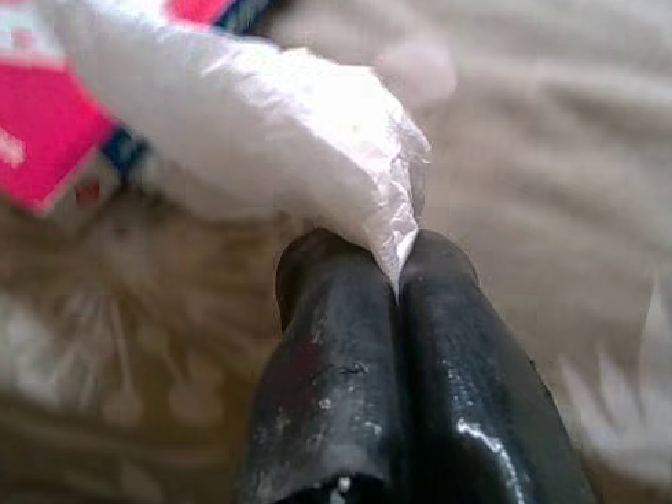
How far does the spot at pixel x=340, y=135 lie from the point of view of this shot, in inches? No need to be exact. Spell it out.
three inches
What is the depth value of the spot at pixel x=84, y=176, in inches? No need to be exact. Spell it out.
five inches
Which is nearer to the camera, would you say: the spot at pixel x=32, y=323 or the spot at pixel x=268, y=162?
the spot at pixel x=268, y=162
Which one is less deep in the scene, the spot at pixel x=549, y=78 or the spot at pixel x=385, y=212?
the spot at pixel x=385, y=212
